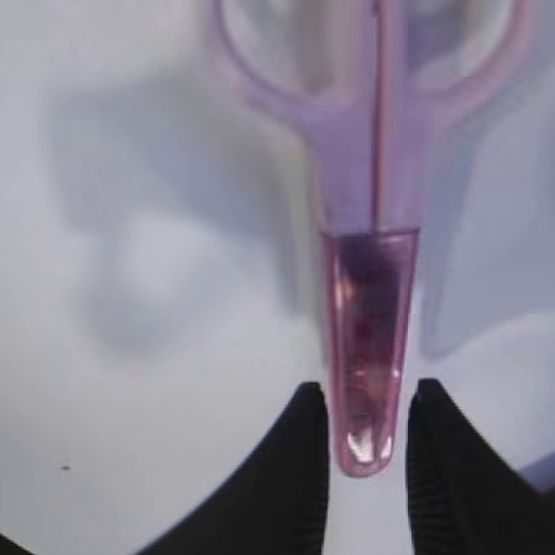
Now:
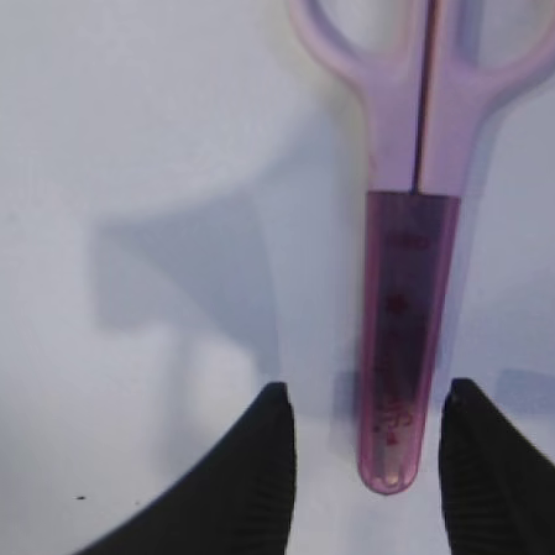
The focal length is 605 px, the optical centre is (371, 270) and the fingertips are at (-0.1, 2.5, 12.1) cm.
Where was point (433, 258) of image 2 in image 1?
[396, 285]
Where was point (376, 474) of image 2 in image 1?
[351, 457]
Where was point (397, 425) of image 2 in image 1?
[369, 415]
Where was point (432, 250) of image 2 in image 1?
[394, 279]
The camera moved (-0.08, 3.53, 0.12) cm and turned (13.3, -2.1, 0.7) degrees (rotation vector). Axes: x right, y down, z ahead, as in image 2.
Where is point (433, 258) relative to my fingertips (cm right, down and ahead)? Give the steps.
In image 1: (396, 285)
Lens distortion: small
With the camera's turn undone = (396, 285) rotated by (-13.3, 2.1, -0.7) degrees = (421, 429)
Shift in y = 429 - 258 = 171 px
Pixels from centre = 429 - 270 = 159 px
Depth = (focal length · move down - pixels from centre · move ahead) / shift = (605 · 3.53 - 159 · 0.12) / 171 = (2135.65 - 19.08) / 171 = 2116.57 / 171 = 12.4 cm
Right of the camera = (x - centre x) · depth / focal length = (433 - 371) · 12.4 / 605 = 1.3 cm
Down from the camera = (y - centre y) · depth / focal length = (258 - 270) · 12.4 / 605 = -0.2 cm
From the fingertips = (right, down, depth) - fingertips = (1.3, -0.2, 12.4) - (-0.1, 2.5, 12.1) = (1.4, -2.7, 0.3) cm
Is that point where the fingertips would close? no
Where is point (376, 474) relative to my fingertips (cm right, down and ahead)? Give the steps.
In image 1: (351, 457)
Lens distortion: small
With the camera's turn undone = (351, 457) rotated by (-13.3, 2.1, -0.7) degrees = (376, 626)
Shift in y = 626 - 474 = 152 px
Pixels from centre = 626 - 270 = 356 px
Depth = (focal length · move down - pixels from centre · move ahead) / shift = (605 · 3.53 - 356 · 0.12) / 152 = (2135.65 - 42.72) / 152 = 2092.93 / 152 = 13.8 cm
Right of the camera = (x - centre x) · depth / focal length = (376 - 371) · 13.8 / 605 = 0.1 cm
Down from the camera = (y - centre y) · depth / focal length = (474 - 270) · 13.8 / 605 = 4.7 cm
From the fingertips = (right, down, depth) - fingertips = (0.1, 4.7, 13.8) - (-0.1, 2.5, 12.1) = (0.2, 2.2, 1.7) cm
Is that point where the fingertips would close? no
